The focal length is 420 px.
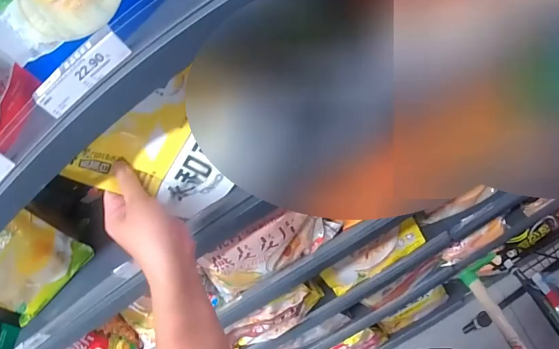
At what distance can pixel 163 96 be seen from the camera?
0.457m

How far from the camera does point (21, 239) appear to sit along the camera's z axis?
0.597 metres

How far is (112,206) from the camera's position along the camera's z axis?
46.5 centimetres

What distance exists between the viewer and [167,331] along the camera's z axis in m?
0.427

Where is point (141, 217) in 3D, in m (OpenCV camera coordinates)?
(-0.154, 0.045, 0.448)

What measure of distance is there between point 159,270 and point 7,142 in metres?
0.235

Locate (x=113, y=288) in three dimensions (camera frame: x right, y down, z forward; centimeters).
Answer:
(-26.2, 17.0, 60.2)

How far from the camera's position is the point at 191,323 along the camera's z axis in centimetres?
42.9

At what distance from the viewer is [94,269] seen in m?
0.641

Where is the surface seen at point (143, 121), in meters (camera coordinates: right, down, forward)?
(-0.154, -0.063, 0.459)

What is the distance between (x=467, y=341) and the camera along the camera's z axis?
1430mm

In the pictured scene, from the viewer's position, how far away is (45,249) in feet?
2.048

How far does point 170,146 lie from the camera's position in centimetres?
47.1
